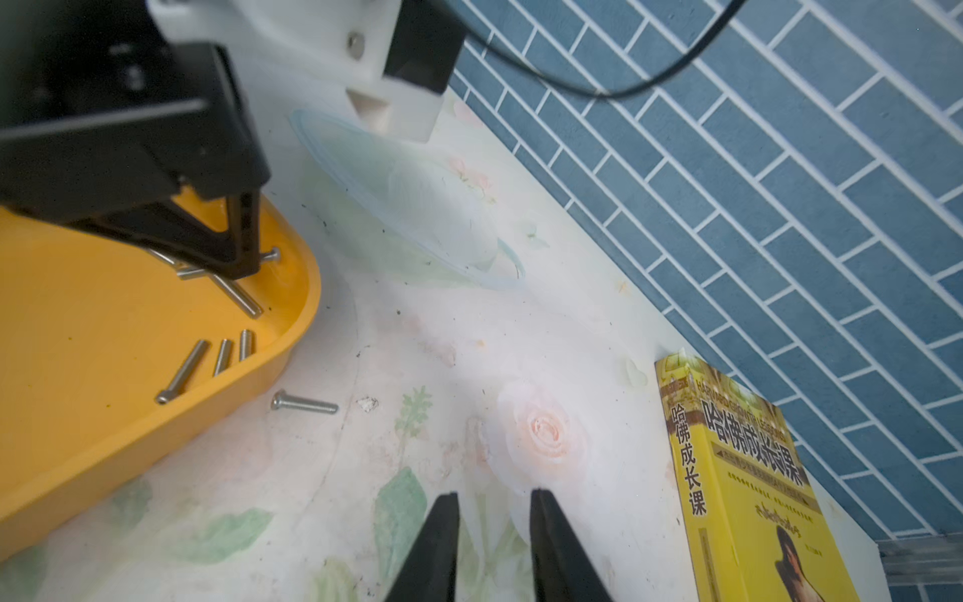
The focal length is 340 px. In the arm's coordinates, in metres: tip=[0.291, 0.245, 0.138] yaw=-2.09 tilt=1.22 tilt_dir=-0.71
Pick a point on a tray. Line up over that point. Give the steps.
Tray: at (226, 392)
Where the gripper would land: (377, 560)
Error right in the picture: about -0.087 m
Error up in the picture: about 0.043 m
Picture right, in the arm's axes = (cos(yaw), sin(yaw)) = (cos(-2.09), sin(-2.09)) = (-0.496, -0.868)
Picture up, in the arm's axes = (-sin(yaw), cos(yaw)) = (0.868, -0.496)
Move = error right * picture right + error up * picture up = -0.087 * (-0.496, -0.868) + 0.043 * (0.868, -0.496) = (0.080, 0.054) m
Goal = tip + move = (0.291, 0.245) + (0.080, 0.054) = (0.371, 0.299) m
Distance to move = sqrt(0.080^2 + 0.054^2) = 0.097 m
Lined up before the move (within 0.02 m)? 0.097 >= 0.02, so no
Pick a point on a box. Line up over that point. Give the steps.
Box: at (104, 339)
Where the gripper would land: (377, 560)
Error right in the picture: about -0.159 m
Error up in the picture: about 0.076 m
Picture right, in the arm's axes = (cos(yaw), sin(yaw)) = (cos(-2.09), sin(-2.09)) = (-0.496, -0.868)
Picture up, in the arm's axes = (-sin(yaw), cos(yaw)) = (0.868, -0.496)
Move = error right * picture right + error up * picture up = -0.159 * (-0.496, -0.868) + 0.076 * (0.868, -0.496) = (0.145, 0.100) m
Goal = tip + move = (0.291, 0.245) + (0.145, 0.100) = (0.436, 0.345) m
Distance to move = sqrt(0.145^2 + 0.100^2) = 0.176 m
Lined up before the move (within 0.02 m)? 0.176 >= 0.02, so no
